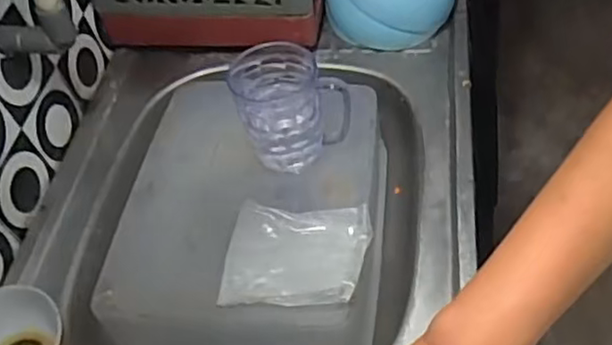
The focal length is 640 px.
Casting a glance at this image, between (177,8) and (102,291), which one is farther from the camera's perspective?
(177,8)

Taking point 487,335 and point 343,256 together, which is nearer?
point 487,335

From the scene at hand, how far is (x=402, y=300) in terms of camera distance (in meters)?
0.77

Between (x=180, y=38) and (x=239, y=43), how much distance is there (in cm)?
8.1

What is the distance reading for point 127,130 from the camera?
84.6 centimetres

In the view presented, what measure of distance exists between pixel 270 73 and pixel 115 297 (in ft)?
0.96

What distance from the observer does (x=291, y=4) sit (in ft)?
2.78

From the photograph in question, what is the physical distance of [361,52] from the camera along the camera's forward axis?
899mm

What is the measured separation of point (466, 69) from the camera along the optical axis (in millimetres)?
844

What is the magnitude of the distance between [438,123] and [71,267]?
0.45 m

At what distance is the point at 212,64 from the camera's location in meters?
0.93

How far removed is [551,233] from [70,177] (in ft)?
2.02

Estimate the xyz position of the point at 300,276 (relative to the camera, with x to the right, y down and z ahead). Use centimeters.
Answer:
(-0.4, 10.1, 62.6)

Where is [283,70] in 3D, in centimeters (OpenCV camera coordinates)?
(-2.5, -11.9, 75.0)

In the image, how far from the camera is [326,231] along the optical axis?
666 millimetres

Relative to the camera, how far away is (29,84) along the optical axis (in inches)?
30.54

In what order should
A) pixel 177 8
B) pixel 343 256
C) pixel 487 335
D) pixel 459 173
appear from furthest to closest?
pixel 177 8 → pixel 459 173 → pixel 343 256 → pixel 487 335

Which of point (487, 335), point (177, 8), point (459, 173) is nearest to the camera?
point (487, 335)

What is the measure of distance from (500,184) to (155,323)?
122.7cm

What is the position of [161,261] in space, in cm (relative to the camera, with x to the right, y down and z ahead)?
(-14.9, 9.3, 69.7)

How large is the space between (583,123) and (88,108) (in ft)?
5.20

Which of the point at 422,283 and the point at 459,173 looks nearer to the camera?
the point at 422,283

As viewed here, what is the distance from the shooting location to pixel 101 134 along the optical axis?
82.6 centimetres
